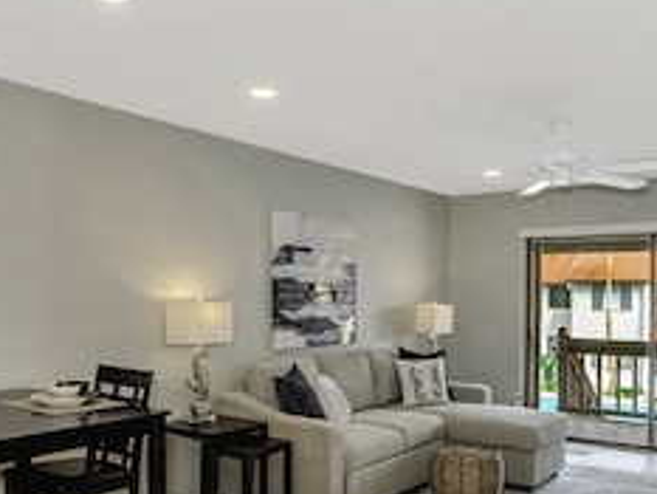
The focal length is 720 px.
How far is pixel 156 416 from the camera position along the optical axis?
313cm

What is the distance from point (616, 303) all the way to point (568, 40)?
15.5ft

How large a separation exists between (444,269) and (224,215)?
3.43 m

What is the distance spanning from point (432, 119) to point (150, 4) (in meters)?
2.19

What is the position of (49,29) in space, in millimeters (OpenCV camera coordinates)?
(-1182, -912, 3152)

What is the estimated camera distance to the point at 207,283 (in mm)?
4990

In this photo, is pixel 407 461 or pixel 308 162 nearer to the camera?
pixel 407 461

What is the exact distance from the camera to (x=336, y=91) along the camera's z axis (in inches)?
158

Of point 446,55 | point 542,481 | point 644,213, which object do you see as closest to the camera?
point 446,55

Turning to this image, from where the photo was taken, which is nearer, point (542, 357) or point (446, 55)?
point (446, 55)

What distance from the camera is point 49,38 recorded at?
3.26 m

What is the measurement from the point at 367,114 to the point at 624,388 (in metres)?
4.59

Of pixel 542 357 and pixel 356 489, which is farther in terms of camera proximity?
pixel 542 357

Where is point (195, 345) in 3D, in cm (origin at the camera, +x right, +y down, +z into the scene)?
(-88, 68, 483)

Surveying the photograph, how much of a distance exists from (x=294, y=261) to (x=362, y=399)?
4.23 ft

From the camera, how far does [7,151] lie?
12.7ft

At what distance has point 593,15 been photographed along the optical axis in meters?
2.87

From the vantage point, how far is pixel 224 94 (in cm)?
409

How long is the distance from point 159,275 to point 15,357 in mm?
1079

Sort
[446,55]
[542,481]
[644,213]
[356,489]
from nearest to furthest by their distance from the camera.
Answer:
[446,55] → [356,489] → [542,481] → [644,213]

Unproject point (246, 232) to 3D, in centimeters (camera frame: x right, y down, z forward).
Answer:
(-59, -8, 533)

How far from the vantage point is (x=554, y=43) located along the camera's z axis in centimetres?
320

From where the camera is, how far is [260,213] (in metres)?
5.46
